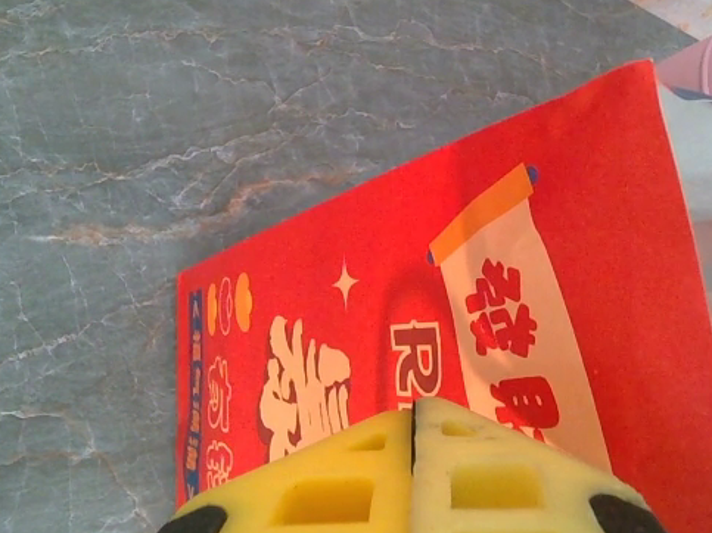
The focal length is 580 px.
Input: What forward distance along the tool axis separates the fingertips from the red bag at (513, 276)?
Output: 0.6 inches
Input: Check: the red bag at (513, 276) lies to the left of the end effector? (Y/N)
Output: N
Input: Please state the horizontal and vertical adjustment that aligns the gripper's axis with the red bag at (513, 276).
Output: right by 0.6 inches, up by 0.8 inches
